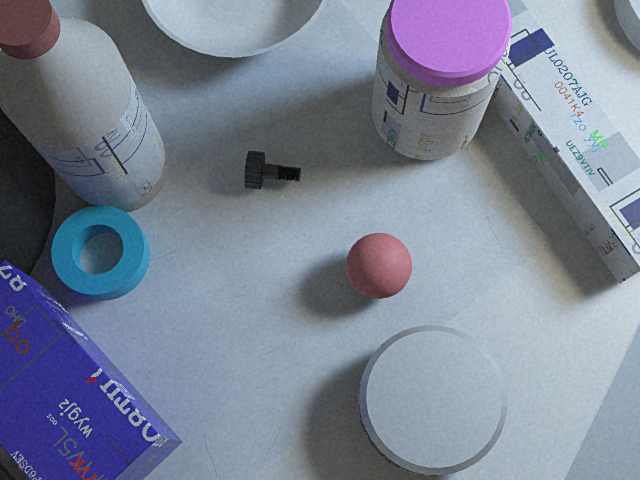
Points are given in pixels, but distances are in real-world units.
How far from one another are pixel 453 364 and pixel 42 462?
0.230 meters

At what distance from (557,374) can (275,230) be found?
0.197 m

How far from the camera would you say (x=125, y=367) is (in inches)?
20.79

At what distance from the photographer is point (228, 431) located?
517 mm

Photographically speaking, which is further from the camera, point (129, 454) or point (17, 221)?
point (17, 221)

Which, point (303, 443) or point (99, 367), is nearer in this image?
point (99, 367)

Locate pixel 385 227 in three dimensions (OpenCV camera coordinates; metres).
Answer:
(0.042, -0.008, 0.551)

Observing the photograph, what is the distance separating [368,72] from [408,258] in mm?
143

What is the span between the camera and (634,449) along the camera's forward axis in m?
1.195

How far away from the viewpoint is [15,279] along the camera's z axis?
1.540ft

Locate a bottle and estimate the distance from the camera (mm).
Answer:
[79, 106], 420 mm

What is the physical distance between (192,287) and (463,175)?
0.622 feet

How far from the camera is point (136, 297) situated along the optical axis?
1.772 feet

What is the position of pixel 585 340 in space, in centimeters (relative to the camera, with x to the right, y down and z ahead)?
(16.5, 6.2, 53.1)

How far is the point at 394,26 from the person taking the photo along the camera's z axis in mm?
455

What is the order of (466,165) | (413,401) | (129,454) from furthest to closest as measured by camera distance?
(466,165)
(413,401)
(129,454)

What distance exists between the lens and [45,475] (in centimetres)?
44.1

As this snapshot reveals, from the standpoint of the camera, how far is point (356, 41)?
0.587m
